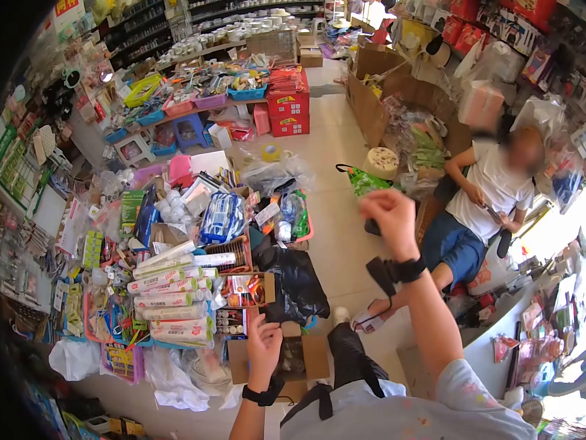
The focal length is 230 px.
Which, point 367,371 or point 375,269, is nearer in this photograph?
point 375,269

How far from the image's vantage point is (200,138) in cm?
215.2

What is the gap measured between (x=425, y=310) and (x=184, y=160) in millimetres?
1470

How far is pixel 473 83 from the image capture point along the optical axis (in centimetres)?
74.9

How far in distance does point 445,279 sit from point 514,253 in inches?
38.10

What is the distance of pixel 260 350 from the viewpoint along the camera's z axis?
378 millimetres

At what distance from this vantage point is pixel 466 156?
0.964 metres

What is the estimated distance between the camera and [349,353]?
2.323 ft

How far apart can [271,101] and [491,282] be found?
89.31 inches

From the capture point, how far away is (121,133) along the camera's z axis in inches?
69.76

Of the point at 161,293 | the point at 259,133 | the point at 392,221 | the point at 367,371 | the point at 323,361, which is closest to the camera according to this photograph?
the point at 392,221

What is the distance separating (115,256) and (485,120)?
230.7 centimetres

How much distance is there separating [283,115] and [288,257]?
138.6 cm

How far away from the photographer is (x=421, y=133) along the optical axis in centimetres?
154.0

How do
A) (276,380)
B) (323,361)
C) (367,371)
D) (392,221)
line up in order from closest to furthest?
1. (392,221)
2. (276,380)
3. (367,371)
4. (323,361)

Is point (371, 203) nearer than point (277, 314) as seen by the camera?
Yes

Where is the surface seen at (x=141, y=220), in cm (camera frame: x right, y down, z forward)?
(-67.9, -0.2, 84.1)

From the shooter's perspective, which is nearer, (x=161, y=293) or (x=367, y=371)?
(x=367, y=371)

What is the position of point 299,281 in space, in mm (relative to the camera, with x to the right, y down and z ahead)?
(31, 318, 1150)

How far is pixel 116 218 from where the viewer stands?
3.290 ft

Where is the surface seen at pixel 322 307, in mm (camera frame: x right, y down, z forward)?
(150, 466, 1140)

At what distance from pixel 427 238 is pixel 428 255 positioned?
0.107 meters

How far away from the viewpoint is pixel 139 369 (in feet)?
3.036
